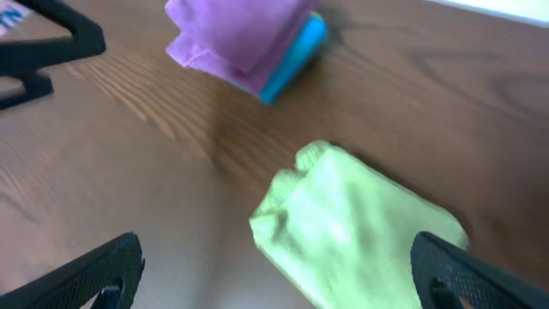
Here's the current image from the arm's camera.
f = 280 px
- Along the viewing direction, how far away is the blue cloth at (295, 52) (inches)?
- I'd estimate 12.8 inches.
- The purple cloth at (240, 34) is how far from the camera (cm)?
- Depth: 30.2 centimeters.
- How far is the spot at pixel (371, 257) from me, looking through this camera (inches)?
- Around 8.7 inches.
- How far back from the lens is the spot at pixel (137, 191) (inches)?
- About 13.2 inches.
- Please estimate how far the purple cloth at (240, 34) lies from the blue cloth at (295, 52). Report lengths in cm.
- 6.7 centimeters
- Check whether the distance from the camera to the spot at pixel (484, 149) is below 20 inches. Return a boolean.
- true
